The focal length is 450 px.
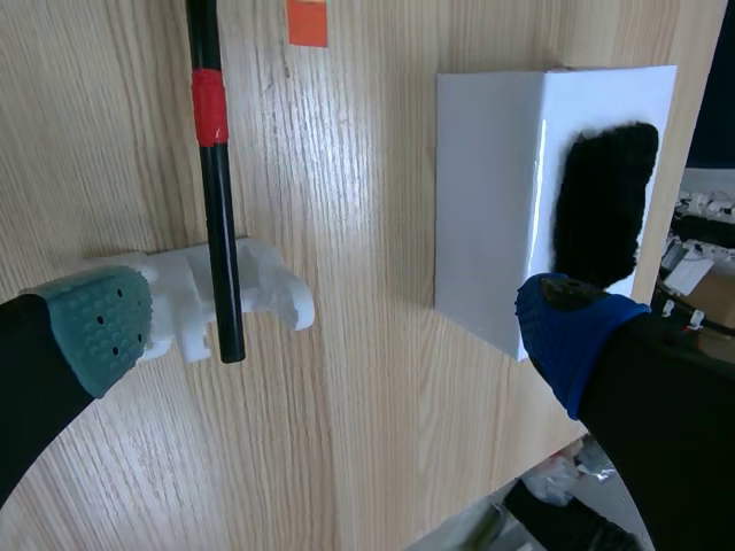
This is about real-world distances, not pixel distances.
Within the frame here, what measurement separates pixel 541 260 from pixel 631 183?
0.067 metres

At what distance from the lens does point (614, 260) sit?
0.255 metres

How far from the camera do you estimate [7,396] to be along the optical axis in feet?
0.237

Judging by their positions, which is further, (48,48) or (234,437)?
(234,437)

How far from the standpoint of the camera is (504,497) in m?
1.545

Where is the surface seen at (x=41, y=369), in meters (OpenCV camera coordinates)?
(-0.059, 0.017, 0.078)

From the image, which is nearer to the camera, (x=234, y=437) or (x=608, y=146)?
(x=608, y=146)

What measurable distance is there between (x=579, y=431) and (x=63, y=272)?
506mm

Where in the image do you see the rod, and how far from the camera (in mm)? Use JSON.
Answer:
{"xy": [214, 194], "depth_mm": 185}

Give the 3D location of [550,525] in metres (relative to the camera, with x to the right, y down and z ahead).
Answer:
(0.610, 0.877, 1.541)

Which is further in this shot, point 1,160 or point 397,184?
point 397,184

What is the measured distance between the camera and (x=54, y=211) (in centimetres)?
18.3

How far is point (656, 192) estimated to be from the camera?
0.407 meters

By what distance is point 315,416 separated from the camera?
293 mm

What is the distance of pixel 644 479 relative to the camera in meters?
0.074

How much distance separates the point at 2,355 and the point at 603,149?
9.57 inches

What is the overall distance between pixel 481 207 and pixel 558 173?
0.145 feet

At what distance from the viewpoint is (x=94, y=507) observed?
0.775ft
